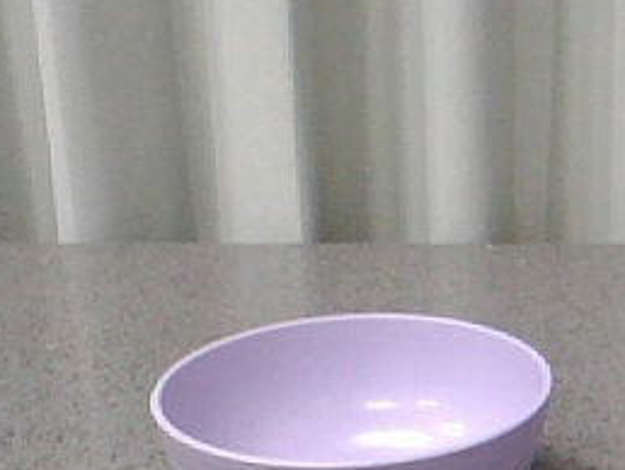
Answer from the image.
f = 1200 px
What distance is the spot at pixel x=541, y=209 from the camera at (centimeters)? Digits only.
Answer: 79.8
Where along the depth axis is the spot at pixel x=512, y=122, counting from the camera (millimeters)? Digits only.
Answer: 783
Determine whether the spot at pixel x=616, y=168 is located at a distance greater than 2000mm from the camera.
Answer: no
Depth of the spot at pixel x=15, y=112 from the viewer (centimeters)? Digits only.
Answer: 87.0
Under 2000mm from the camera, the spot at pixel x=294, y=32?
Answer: yes
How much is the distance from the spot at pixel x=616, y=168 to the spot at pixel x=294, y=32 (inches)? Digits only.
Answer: 8.8
